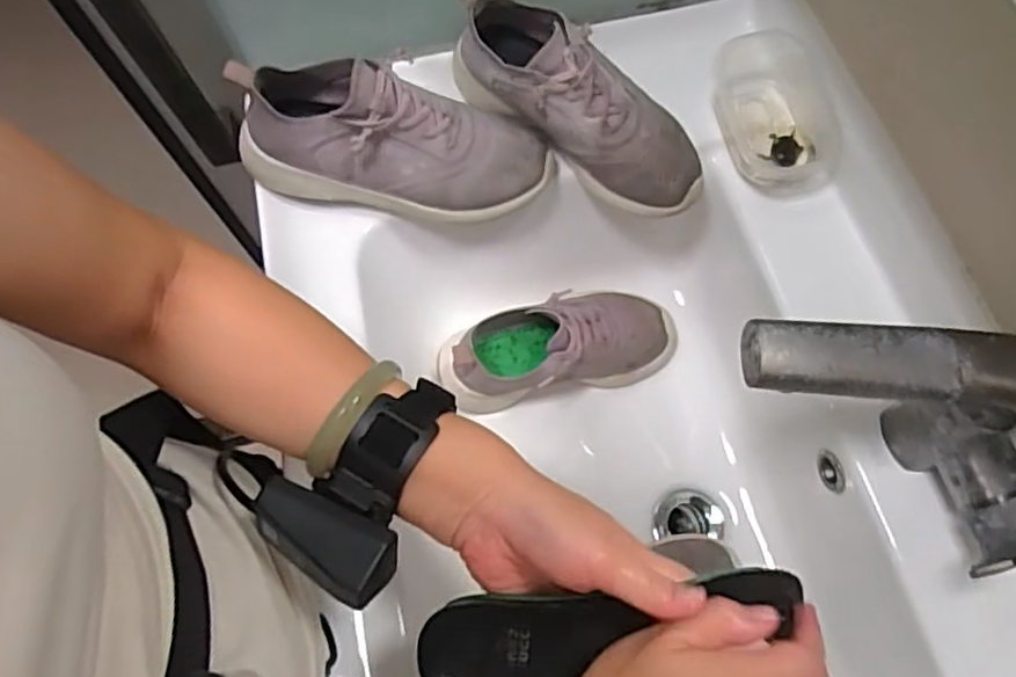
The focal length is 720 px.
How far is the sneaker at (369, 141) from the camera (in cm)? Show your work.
Opposite edges: (242, 113), (553, 168)
Physical size across the view: about 23.5 cm
Apparent size = sqrt((553 - 242)^2 + (168 - 113)^2) = 316 px
Depth = focal length * physical size / apparent size = 720 * 23.5 / 316 = 53.5 cm
